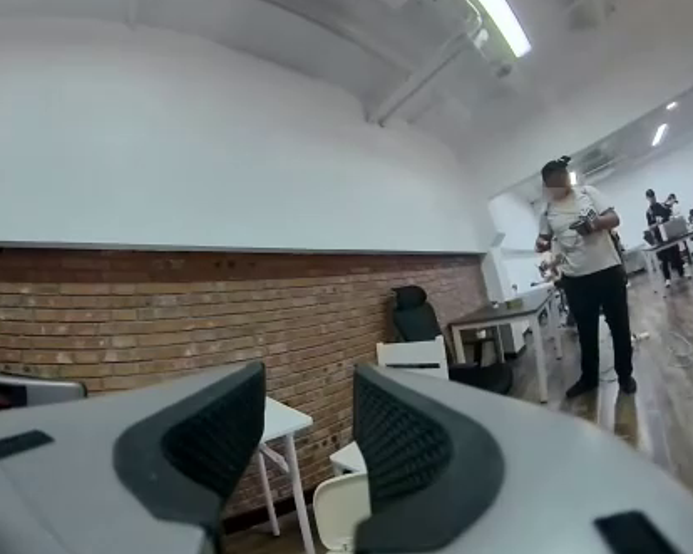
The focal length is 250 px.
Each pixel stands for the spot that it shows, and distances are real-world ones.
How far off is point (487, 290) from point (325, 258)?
98.23 inches

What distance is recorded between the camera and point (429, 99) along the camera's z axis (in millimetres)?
2463

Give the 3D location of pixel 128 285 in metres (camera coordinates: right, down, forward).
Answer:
(-0.955, 0.065, 0.874)

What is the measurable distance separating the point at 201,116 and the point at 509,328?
148.80 inches

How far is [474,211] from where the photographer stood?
3198 millimetres

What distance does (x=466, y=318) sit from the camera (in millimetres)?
2378

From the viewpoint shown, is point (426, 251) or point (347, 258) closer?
point (347, 258)

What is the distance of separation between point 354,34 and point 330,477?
319.2 centimetres

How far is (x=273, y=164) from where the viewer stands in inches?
53.64

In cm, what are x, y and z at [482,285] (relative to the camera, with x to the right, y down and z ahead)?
(173.9, 13.3, 311.5)

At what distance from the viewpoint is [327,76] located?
74.46 inches

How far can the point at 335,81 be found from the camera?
1.97 metres

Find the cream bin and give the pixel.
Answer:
(337,523)

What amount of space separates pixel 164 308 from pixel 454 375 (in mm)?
1556

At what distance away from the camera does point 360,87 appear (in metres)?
2.13

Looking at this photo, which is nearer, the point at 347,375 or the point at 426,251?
the point at 347,375

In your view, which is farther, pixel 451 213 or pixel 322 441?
pixel 451 213

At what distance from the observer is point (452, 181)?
3.00m
